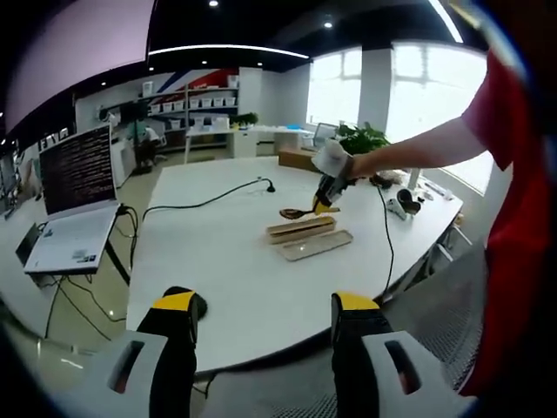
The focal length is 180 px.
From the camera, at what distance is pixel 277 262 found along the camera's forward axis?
0.452 m

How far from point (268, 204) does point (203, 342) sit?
0.539 m

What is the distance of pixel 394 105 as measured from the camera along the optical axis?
81.27 inches

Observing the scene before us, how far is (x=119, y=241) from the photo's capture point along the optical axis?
5.146ft

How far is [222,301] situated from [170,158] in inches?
193.28

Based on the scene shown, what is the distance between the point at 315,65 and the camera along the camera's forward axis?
3531mm

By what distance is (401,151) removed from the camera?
1.031 feet

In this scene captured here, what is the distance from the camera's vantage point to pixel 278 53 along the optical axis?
3.816 m

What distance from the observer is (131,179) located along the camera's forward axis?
3.060m

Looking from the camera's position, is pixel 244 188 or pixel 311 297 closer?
pixel 311 297

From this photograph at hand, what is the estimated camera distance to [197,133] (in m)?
2.910

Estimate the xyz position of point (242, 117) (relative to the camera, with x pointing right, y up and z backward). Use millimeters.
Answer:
(-593, 1896, -3362)

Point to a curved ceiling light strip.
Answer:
[226,46]

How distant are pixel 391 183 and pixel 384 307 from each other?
2.948 feet

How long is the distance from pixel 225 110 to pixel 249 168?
4.967 meters

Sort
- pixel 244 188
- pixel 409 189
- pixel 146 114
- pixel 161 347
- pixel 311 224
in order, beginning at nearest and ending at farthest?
pixel 161 347 < pixel 311 224 < pixel 244 188 < pixel 409 189 < pixel 146 114

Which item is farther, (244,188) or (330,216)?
(244,188)

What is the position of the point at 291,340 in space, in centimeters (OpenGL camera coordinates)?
(3.7, -23.5, -27.5)
